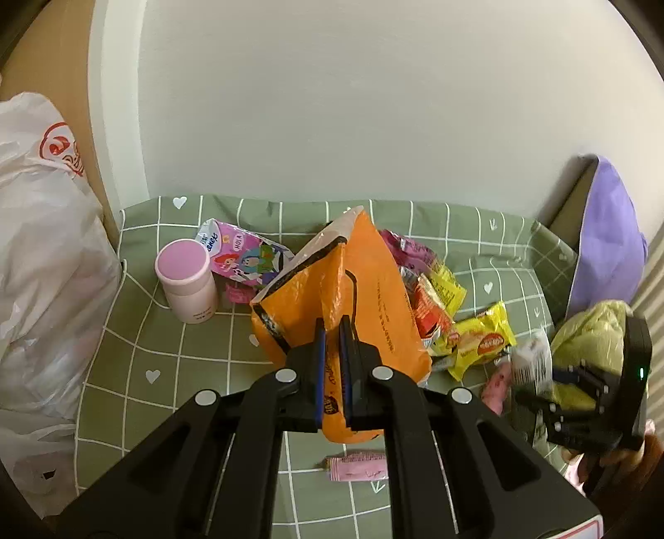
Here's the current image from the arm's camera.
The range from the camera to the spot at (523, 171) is 25 cm.
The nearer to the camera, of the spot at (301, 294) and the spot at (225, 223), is the spot at (301, 294).
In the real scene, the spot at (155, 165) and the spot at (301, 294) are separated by 22 cm, point to point.
